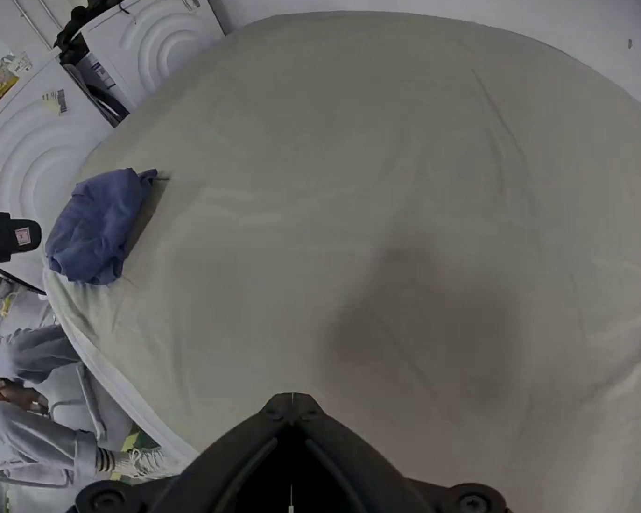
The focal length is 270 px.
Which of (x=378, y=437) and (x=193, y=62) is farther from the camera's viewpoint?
(x=193, y=62)

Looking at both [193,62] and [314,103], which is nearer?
[314,103]

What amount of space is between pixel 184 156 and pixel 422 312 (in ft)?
1.206

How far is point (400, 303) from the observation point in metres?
0.195

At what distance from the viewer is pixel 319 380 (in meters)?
0.180

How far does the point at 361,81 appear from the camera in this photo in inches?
13.58

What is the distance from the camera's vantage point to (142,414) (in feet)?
0.652

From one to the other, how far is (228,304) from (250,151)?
0.194 m

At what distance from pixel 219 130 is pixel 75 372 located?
3.694ft

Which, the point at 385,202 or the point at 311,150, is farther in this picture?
the point at 311,150

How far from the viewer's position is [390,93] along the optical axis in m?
0.316

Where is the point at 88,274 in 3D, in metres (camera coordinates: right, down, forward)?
(-0.297, 0.017, 0.253)

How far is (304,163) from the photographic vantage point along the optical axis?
0.277 meters

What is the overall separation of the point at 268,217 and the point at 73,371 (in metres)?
1.165

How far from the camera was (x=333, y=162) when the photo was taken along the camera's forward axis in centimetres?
27.0

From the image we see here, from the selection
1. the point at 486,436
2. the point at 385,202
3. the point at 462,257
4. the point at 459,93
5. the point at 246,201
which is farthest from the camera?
the point at 459,93

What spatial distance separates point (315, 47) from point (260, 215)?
0.462 metres

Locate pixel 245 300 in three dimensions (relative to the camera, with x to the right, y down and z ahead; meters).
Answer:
(-0.065, 0.038, 0.220)

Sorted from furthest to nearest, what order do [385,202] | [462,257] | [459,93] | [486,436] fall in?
[459,93]
[385,202]
[462,257]
[486,436]

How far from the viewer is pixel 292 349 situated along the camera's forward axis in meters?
0.194

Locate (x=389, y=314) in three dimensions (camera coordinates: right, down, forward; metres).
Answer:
(0.053, 0.043, 0.193)

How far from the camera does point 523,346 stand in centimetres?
16.0

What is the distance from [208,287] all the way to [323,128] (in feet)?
0.734
